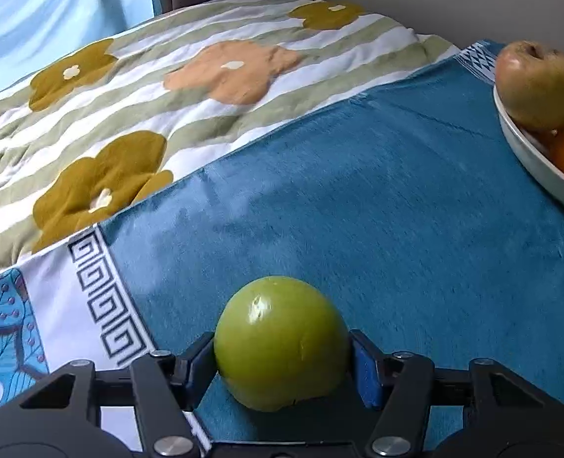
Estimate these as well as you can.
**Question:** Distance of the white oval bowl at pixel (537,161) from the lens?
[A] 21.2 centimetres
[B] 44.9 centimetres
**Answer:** [A] 21.2 centimetres

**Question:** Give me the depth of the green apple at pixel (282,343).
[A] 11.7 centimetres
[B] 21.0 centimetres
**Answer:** [A] 11.7 centimetres

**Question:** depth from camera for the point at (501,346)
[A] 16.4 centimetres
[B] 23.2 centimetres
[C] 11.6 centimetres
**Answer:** [A] 16.4 centimetres

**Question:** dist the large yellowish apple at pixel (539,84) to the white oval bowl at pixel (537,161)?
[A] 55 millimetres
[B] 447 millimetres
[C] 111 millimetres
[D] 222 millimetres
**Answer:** [A] 55 millimetres

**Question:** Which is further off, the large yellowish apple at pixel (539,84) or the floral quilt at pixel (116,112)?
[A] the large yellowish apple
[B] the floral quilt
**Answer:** [B] the floral quilt

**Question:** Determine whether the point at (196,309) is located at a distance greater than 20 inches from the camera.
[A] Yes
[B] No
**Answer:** [B] No

